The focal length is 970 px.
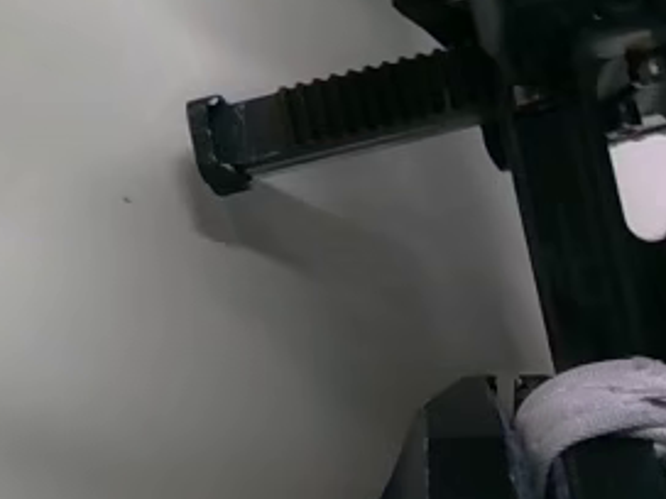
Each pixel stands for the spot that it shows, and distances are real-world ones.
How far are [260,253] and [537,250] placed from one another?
4.9cm

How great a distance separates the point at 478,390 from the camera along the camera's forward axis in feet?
0.281

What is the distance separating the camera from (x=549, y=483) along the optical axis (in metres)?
0.070

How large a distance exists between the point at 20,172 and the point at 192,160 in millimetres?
28

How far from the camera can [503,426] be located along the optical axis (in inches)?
3.03

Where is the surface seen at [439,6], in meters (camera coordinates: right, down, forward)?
(0.014, -0.031, 0.127)

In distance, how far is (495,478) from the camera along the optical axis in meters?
0.069

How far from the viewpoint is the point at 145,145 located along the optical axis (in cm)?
14.3

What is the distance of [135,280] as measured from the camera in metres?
0.130

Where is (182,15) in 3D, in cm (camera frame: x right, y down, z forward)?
(-2.3, -3.6, 16.0)

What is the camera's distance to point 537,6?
9.7 centimetres

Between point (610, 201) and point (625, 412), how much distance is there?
0.129ft

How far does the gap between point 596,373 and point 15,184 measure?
0.254 feet

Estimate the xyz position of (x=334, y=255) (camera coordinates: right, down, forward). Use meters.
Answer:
(0.000, 0.001, 0.154)

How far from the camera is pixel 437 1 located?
0.126m

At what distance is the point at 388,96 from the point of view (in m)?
0.131
